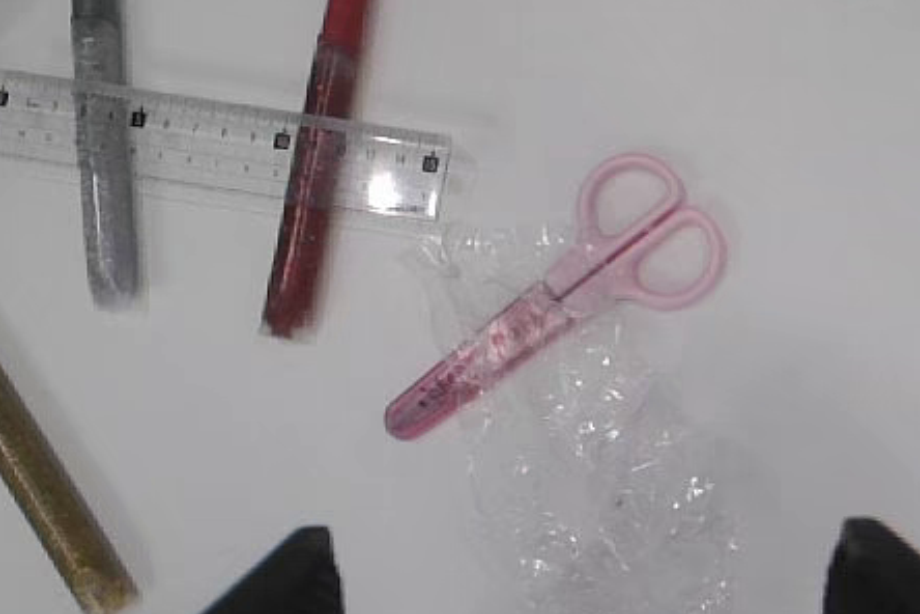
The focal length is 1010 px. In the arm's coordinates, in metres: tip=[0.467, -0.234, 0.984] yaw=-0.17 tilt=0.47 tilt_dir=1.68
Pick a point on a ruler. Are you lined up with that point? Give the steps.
Ruler: at (224, 148)
Spot straight below the gripper: (652, 438)
Error right in the picture ≈ -0.139 m
Error up in the picture ≈ 0.094 m
Picture right, in the arm's axes = (cos(yaw), sin(yaw)) = (cos(-0.17), sin(-0.17)) = (0.986, -0.169)
Picture up, in the arm's axes = (-sin(yaw), cos(yaw)) = (0.169, 0.986)
Move = error right × picture right + error up × picture up = -0.139 × (0.986, -0.169) + 0.094 × (0.169, 0.986) = (-0.121, 0.116) m
New position = tip + move = (0.467, -0.234) + (-0.121, 0.116) = (0.346, -0.118) m
Length of the move = √((-0.121)² + 0.116²) = 0.168 m
Lined up (within 0.02 m)? 0.168 ≥ 0.02, so no
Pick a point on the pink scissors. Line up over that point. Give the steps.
Pink scissors: at (597, 272)
Spot straight below the gripper: (652, 438)
Error right in the picture ≈ -0.018 m
Error up in the picture ≈ 0.053 m
Picture right, in the arm's axes = (cos(yaw), sin(yaw)) = (cos(-0.17), sin(-0.17)) = (0.986, -0.169)
Picture up, in the arm's axes = (-sin(yaw), cos(yaw)) = (0.169, 0.986)
Move = error right × picture right + error up × picture up = -0.018 × (0.986, -0.169) + 0.053 × (0.169, 0.986) = (-0.009, 0.055) m
New position = tip + move = (0.467, -0.234) + (-0.009, 0.055) = (0.458, -0.179) m
Length of the move = √((-0.009)² + 0.055²) = 0.056 m
Lined up before the move (within 0.02 m)? 0.056 ≥ 0.02, so no
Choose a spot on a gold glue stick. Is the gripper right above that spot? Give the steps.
Gold glue stick: at (13, 440)
Spot straight below the gripper: (652, 438)
Error right in the picture ≈ -0.208 m
Error up in the picture ≈ -0.001 m
Picture right, in the arm's axes = (cos(yaw), sin(yaw)) = (cos(-0.17), sin(-0.17)) = (0.986, -0.169)
Picture up, in the arm's axes = (-sin(yaw), cos(yaw)) = (0.169, 0.986)
Move = error right × picture right + error up × picture up = -0.208 × (0.986, -0.169) + (-0.001) × (0.169, 0.986) = (-0.205, 0.034) m
New position = tip + move = (0.467, -0.234) + (-0.205, 0.034) = (0.262, -0.200) m
Length of the move = √((-0.205)² + 0.034²) = 0.208 m
Lined up (within 0.02 m)? 0.208 ≥ 0.02, so no
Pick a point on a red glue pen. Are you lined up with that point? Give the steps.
Red glue pen: at (303, 233)
Spot straight below the gripper: (652, 438)
Error right in the picture ≈ -0.113 m
Error up in the picture ≈ 0.066 m
Picture right, in the arm's axes = (cos(yaw), sin(yaw)) = (cos(-0.17), sin(-0.17)) = (0.986, -0.169)
Picture up, in the arm's axes = (-sin(yaw), cos(yaw)) = (0.169, 0.986)
Move = error right × picture right + error up × picture up = -0.113 × (0.986, -0.169) + 0.066 × (0.169, 0.986) = (-0.100, 0.084) m
New position = tip + move = (0.467, -0.234) + (-0.100, 0.084) = (0.367, -0.150) m
Length of the move = √((-0.100)² + 0.084²) = 0.131 m
Lined up (within 0.02 m)? 0.131 ≥ 0.02, so no
